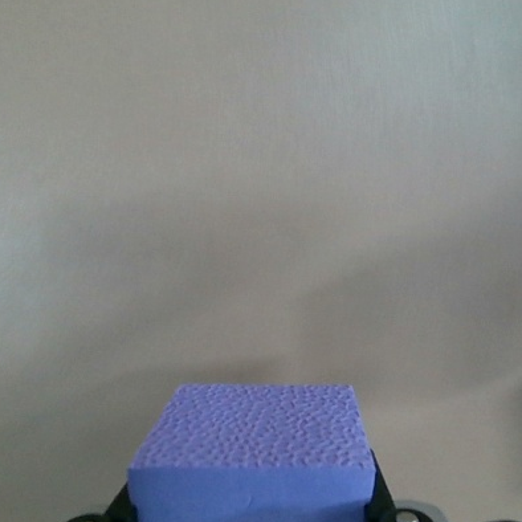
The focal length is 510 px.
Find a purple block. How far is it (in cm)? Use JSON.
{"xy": [251, 476], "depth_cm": 12.4}
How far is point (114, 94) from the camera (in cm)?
22.1
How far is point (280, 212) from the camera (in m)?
0.23
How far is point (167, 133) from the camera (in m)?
0.23
